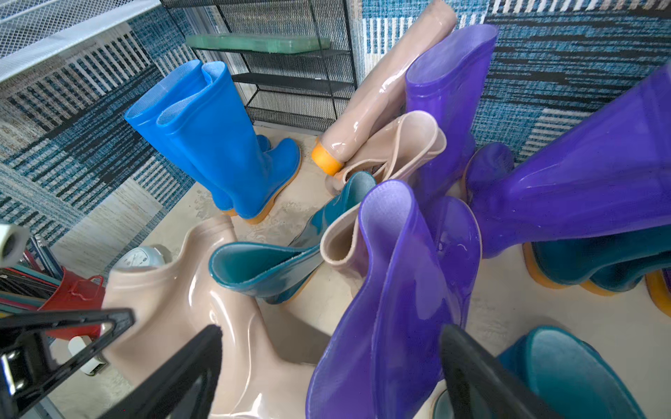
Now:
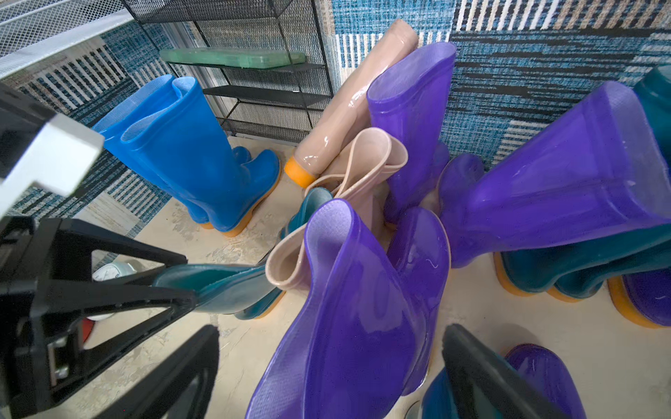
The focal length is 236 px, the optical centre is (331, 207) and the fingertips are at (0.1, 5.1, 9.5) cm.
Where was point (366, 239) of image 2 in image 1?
[420, 221]
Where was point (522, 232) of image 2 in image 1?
[566, 221]
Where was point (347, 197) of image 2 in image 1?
[397, 179]
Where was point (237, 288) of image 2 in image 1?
[292, 268]
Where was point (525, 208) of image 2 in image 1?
[571, 196]
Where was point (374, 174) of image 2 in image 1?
[420, 158]
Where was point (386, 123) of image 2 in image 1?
[425, 108]
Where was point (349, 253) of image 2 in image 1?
[409, 233]
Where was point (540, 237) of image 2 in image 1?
[584, 226]
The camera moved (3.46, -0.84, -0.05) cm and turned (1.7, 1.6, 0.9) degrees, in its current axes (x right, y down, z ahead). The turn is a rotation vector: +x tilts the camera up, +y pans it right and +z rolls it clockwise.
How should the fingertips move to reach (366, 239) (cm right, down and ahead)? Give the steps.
In image 1: (420, 221)
Lens distortion: small
With the camera's turn undone = (420, 221) rotated by (-1.7, -1.6, -0.9) degrees = (413, 227)
Shift in x = 413 - 366 = 47 px
Pixels from centre = 413 - 331 = 82 px
Depth = (focal length * move right - pixels from centre * move ahead) / shift = (236 * 3.46 - 82 * (-0.05)) / 47 = (816.56 - (-4.1)) / 47 = 820.66 / 47 = 17.5 cm
Right of the camera: about 2.6 cm
Down from the camera: about 2.2 cm
From the fingertips = (right, down, depth) - fingertips = (2.6, 2.2, 17.5) - (0.1, 5.1, 9.5) = (2.5, -2.9, 8.0) cm
Between the fingers? no
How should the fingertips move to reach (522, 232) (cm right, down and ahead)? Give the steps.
In image 1: (566, 221)
Lens distortion: small
With the camera's turn undone = (566, 221) rotated by (-1.7, -1.6, -0.9) degrees = (554, 224)
Shift in x = 554 - 522 = 32 px
Pixels from centre = 554 - 331 = 223 px
Depth = (focal length * move right - pixels from centre * move ahead) / shift = (236 * 3.46 - 223 * (-0.05)) / 32 = (816.56 - (-11.15)) / 32 = 827.71 / 32 = 25.9 cm
Right of the camera: about 21.1 cm
Down from the camera: about 2.6 cm
From the fingertips = (right, down, depth) - fingertips = (21.1, 2.6, 25.9) - (0.1, 5.1, 9.5) = (21.0, -2.5, 16.4) cm
Between the fingers? no
